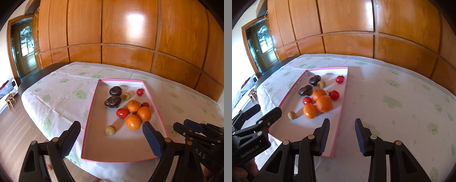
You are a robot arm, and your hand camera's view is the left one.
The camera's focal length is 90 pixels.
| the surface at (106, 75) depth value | 45 centimetres |
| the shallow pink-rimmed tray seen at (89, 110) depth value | 21 centimetres |
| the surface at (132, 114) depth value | 24 centimetres |
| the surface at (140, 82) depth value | 35 centimetres |
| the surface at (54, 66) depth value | 66 centimetres |
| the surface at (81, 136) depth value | 19 centimetres |
